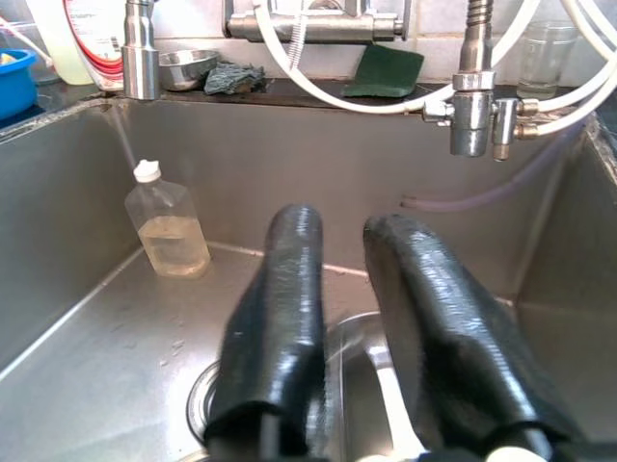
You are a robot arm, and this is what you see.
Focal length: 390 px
How far away from the viewer does the spot at <403, 176> sit?
Answer:
Estimated at 40.4 cm.
Estimate the camera's range to the spot at <430, 254>.
Answer:
Around 7.1 cm.
Is the spot at <177, 396> farther from the camera than the spot at <59, 78>, or is it the other way around?
Answer:
The more distant is the spot at <59, 78>.
How much distance separates the camera from the spot at <200, 158>?
Answer:
The spot at <200, 158> sits about 50.0 cm away.
Not the pixel distance, the real one: how far is the spot at <207, 278> from the spot at <430, 254>?
Answer:
roughly 49.5 cm
distance from camera to the spot at <91, 148>?
Answer:
48.1 cm from the camera.
For this image, determine the depth of the spot at <207, 278>.
Answer:
53.4 cm or so.
